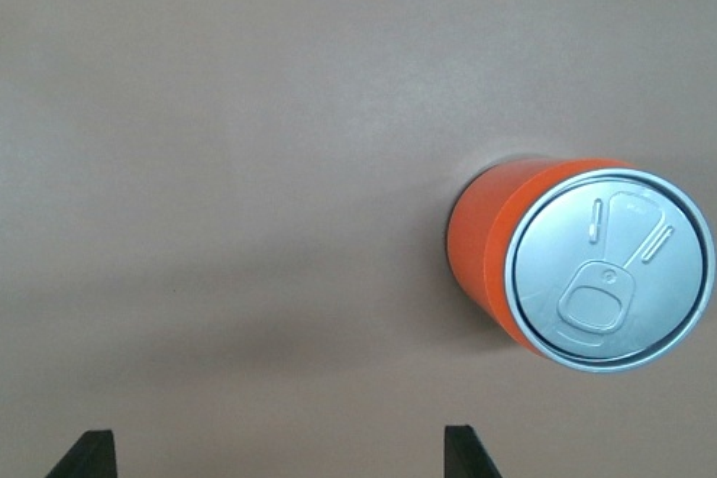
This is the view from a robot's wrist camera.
The can at x=585, y=255 lies to the gripper's right.
The up/down move of the end effector in its own frame that lines it up with the can at x=585, y=255 is 9 mm up.
Counting only the direction the gripper points, the can at x=585, y=255 is ahead of the jaw tips by 280 mm.
